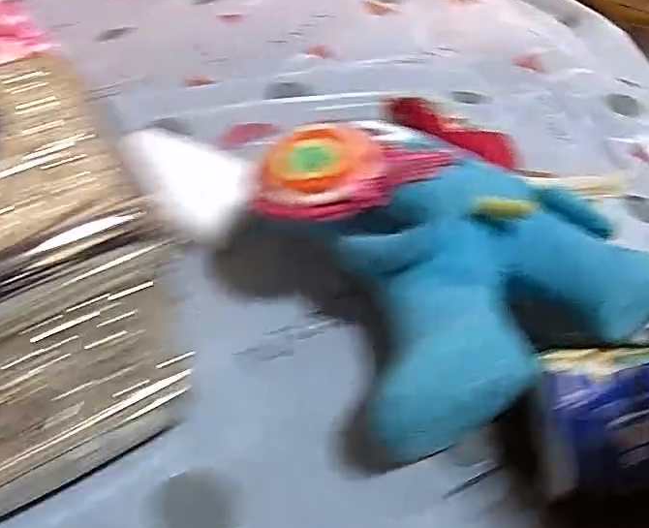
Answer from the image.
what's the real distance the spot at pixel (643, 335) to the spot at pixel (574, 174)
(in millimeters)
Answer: 183 mm
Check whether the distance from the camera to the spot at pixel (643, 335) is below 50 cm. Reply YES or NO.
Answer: YES
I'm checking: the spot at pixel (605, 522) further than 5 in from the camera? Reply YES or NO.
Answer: YES
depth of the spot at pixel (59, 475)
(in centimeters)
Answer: 18.6 cm
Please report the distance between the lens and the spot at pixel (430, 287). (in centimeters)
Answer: 23.3 cm
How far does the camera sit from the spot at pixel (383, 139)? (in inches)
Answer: 10.9 in
